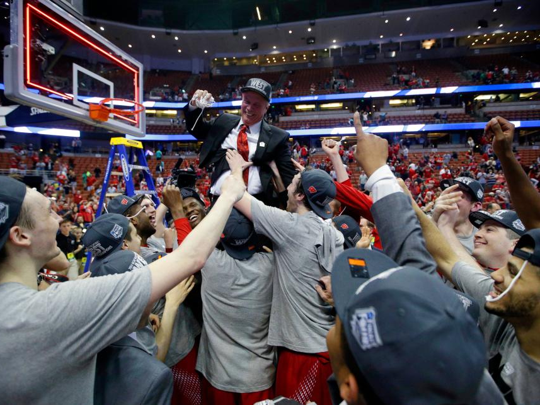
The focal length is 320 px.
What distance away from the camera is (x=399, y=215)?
1204 millimetres

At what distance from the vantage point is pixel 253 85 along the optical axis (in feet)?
8.76

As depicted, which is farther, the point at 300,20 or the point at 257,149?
the point at 300,20

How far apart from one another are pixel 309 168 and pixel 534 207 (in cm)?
154

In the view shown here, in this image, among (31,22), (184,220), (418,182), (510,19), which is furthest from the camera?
(510,19)

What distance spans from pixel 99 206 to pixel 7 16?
3.82m

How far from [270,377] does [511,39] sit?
131ft

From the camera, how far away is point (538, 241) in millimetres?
1275

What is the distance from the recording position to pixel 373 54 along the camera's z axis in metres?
31.7

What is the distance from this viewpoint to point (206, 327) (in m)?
2.35

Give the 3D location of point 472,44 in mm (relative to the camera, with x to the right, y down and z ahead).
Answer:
(19816, -15436, 31160)

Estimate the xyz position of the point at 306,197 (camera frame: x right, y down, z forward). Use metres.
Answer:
(0.28, -0.04, 2.46)

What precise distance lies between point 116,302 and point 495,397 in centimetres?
120

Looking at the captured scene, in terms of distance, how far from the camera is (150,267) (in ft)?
3.87

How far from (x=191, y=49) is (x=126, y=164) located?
1166 inches

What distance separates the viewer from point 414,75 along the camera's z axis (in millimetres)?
29175

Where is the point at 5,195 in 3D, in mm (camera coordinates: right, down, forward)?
(-945, -25, 1132)

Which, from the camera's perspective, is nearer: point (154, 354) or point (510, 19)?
point (154, 354)

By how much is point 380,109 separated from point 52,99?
30184mm

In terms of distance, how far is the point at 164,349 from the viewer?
1.87m

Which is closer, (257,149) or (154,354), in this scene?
(154,354)

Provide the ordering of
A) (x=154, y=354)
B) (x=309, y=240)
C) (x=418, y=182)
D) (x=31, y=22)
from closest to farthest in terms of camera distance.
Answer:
(x=154, y=354)
(x=309, y=240)
(x=31, y=22)
(x=418, y=182)

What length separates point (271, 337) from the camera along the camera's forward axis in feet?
7.74
